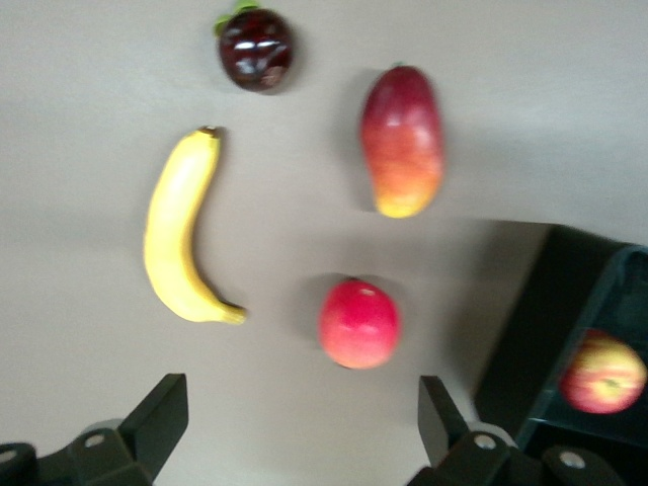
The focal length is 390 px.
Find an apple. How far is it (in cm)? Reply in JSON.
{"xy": [603, 372], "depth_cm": 35.7}
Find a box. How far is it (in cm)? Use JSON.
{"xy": [534, 339], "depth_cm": 35.9}
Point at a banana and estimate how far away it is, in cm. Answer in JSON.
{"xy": [180, 229], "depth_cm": 34.9}
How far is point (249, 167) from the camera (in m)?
0.36
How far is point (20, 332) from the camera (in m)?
0.42
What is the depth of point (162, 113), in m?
0.35
